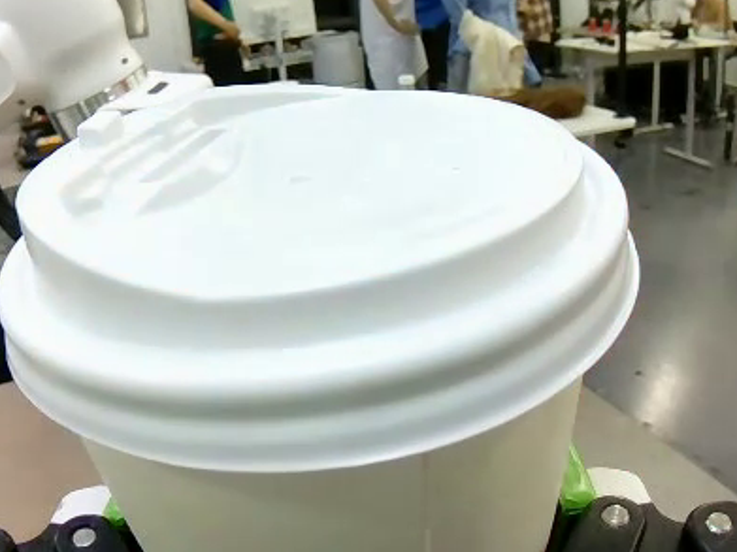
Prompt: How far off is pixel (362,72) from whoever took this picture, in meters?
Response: 4.646 meters.

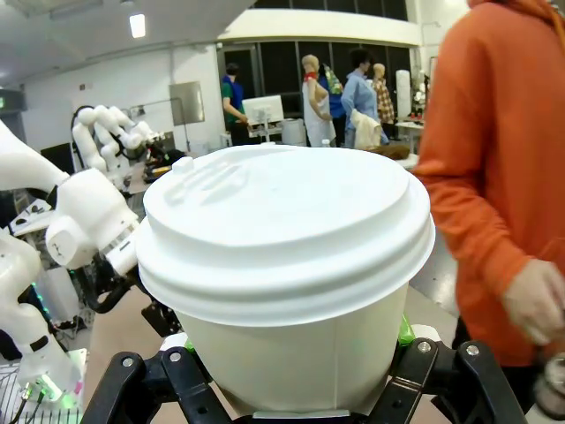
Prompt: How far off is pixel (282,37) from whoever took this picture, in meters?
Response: 5.780 meters.

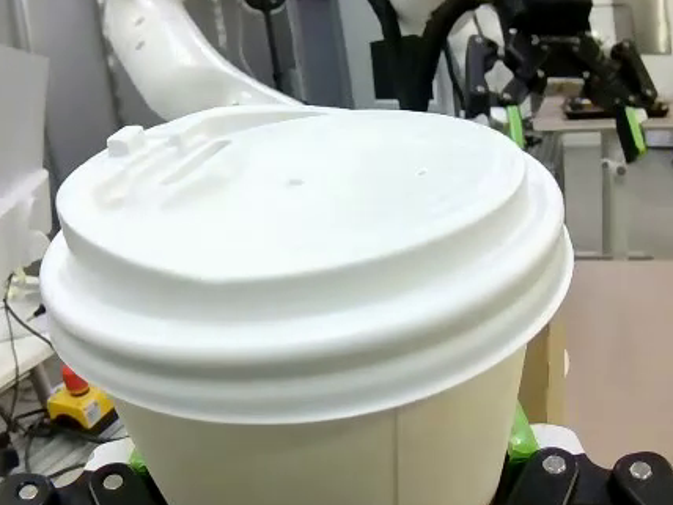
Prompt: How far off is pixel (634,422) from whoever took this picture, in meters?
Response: 0.408 meters.

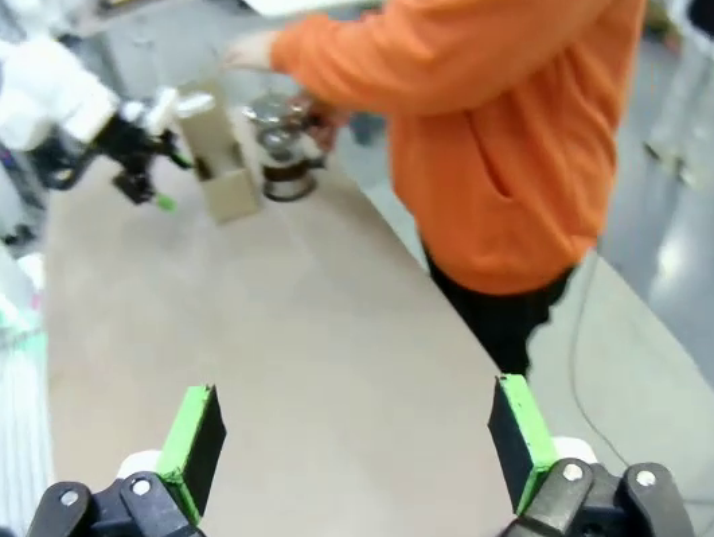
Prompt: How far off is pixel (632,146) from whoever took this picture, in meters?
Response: 2.471 meters.

